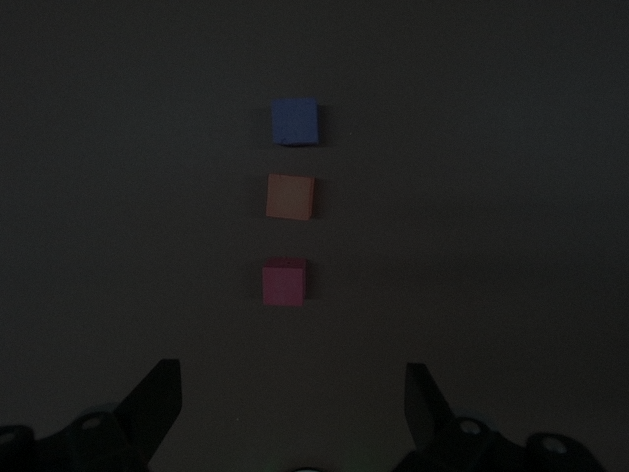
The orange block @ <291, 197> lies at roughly 21.2in from the camera.
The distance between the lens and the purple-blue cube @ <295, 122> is 20.5in.
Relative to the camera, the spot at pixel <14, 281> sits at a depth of 25.5in.
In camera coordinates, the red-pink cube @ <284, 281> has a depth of 22.4in.
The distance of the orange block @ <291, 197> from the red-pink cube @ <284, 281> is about 5.0in.
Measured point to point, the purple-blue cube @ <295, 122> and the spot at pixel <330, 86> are 3.7in apart.
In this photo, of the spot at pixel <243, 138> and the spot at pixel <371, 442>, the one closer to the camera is the spot at pixel <243, 138>.
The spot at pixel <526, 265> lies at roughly 23.8in from the camera.
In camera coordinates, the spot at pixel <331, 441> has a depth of 26.9in.
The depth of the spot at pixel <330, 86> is 22.2in.
